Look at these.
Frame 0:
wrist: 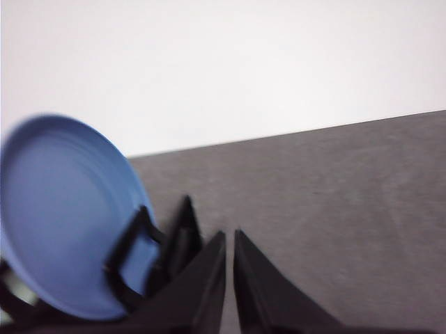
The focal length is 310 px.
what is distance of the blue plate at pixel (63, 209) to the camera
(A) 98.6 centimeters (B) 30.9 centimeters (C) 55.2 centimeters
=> (B)
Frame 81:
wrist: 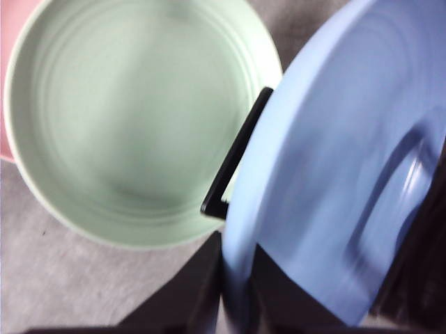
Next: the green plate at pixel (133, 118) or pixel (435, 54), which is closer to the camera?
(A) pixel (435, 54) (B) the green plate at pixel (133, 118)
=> (A)
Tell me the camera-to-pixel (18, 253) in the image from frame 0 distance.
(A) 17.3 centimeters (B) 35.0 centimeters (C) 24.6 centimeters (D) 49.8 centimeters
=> (C)
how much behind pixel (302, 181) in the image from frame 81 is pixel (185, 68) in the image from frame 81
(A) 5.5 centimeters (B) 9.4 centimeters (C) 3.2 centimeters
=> (B)
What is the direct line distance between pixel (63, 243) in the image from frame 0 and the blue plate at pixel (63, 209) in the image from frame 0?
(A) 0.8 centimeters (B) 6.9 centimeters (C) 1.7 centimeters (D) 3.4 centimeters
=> (D)
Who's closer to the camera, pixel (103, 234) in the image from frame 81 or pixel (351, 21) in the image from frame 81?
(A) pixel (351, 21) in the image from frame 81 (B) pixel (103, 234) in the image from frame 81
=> (A)
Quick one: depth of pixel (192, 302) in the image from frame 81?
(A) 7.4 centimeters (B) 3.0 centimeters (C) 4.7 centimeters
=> (A)
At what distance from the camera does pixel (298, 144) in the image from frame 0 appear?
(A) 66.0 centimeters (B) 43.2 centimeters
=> (A)
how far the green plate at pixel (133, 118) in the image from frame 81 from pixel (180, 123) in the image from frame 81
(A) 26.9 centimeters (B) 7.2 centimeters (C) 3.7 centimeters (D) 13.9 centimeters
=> (C)
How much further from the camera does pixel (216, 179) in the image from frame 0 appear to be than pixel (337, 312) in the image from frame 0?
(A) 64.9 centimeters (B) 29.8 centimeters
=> (B)
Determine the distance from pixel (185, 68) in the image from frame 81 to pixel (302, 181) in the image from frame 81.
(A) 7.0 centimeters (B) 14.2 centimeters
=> (B)
